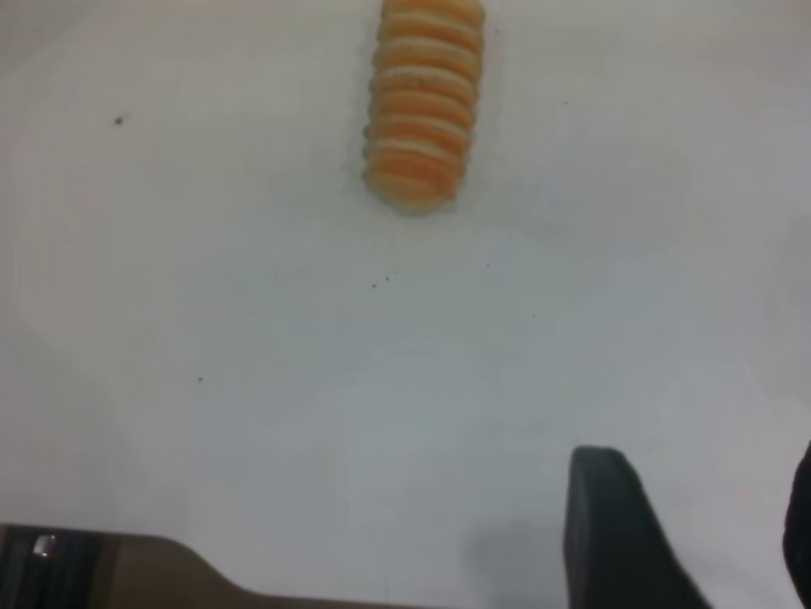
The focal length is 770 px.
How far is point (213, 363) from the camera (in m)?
0.44
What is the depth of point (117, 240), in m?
0.46
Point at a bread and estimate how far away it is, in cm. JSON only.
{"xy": [425, 108], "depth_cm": 42.7}
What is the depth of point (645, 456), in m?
0.42
